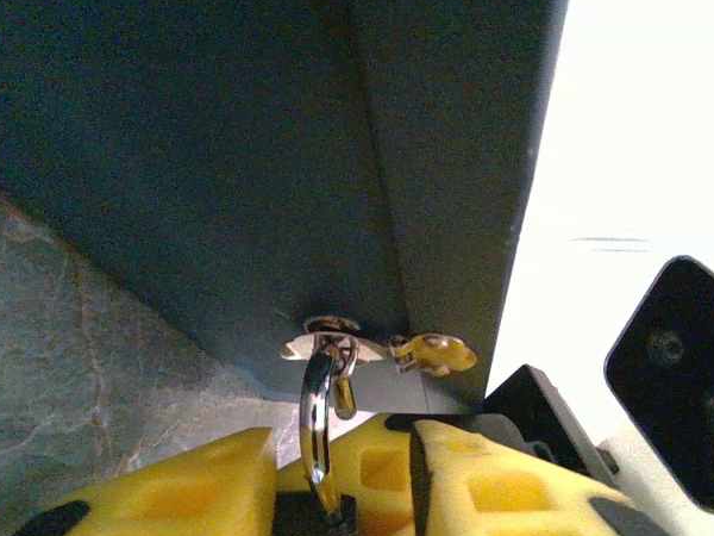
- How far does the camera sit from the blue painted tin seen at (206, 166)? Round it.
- approx. 6 centimeters
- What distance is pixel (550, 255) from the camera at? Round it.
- approx. 85 centimeters
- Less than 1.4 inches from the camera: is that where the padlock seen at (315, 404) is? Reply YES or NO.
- NO
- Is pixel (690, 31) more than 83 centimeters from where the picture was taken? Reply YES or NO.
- NO
